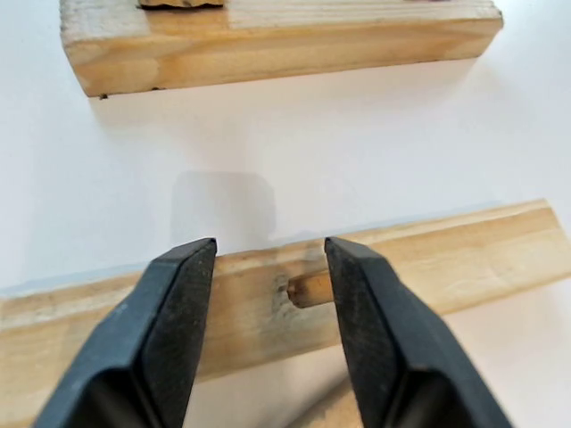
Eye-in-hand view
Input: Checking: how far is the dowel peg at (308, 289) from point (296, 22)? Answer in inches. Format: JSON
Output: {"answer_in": 4.9}
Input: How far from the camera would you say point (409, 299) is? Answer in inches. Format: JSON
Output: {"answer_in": 2.5}
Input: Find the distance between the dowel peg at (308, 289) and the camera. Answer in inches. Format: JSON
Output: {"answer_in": 4.1}
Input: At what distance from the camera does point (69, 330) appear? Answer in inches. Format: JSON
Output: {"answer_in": 3.7}
